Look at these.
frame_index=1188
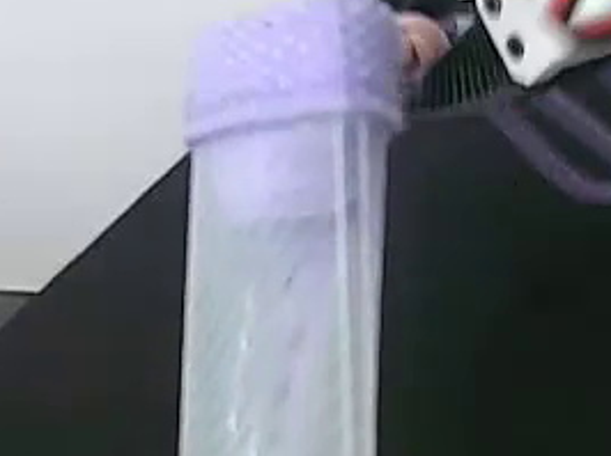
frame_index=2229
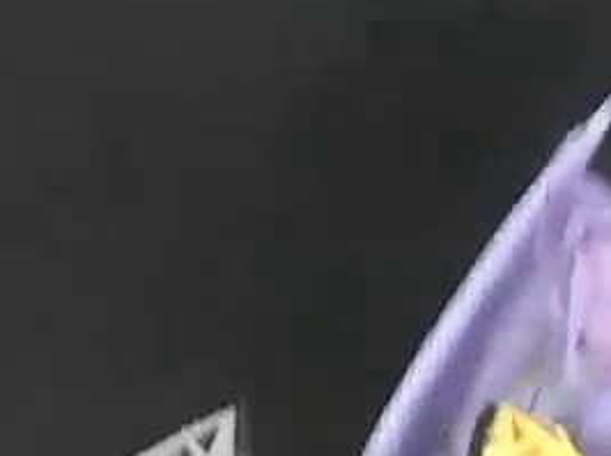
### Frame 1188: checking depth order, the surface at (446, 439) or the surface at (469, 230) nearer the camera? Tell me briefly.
the surface at (446, 439)

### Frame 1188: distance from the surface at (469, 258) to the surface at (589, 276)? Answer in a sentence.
My estimate is 2.2 in.

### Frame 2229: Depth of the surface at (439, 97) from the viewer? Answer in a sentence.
That's 14.9 in.

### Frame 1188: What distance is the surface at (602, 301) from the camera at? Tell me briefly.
Around 16.3 in.

